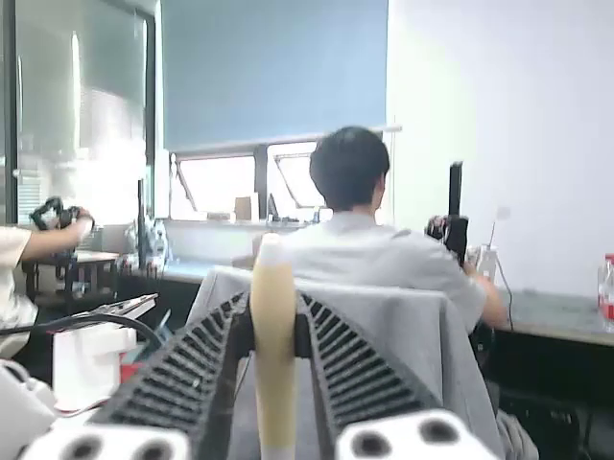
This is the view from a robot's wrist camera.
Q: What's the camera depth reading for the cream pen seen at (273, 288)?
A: 0.12 meters
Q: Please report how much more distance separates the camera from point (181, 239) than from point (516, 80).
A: 0.94 meters
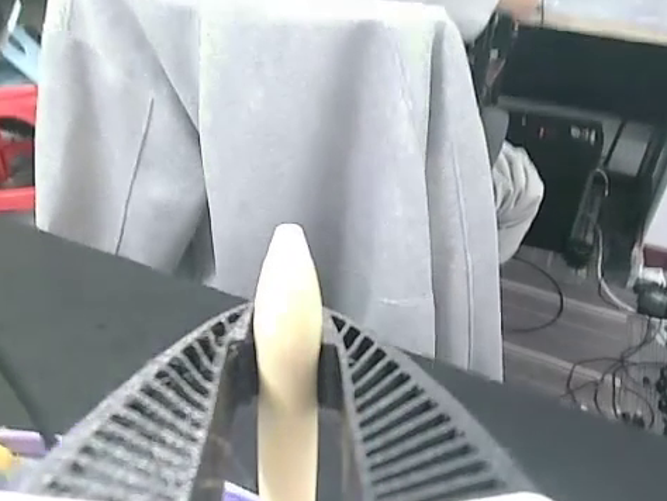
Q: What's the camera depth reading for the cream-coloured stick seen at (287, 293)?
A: 0.12 meters
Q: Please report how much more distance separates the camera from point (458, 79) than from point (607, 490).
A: 0.20 meters
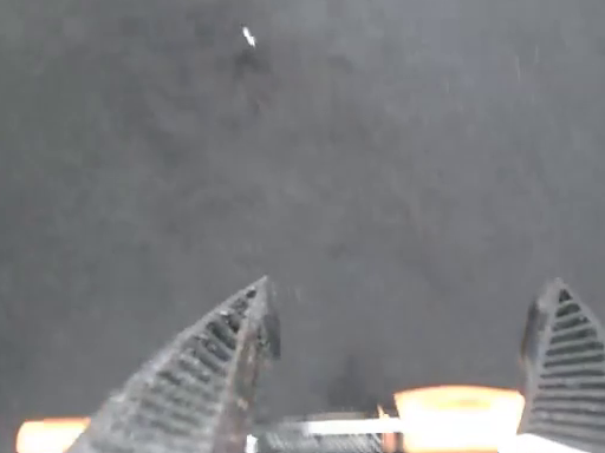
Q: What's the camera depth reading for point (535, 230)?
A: 0.18 meters
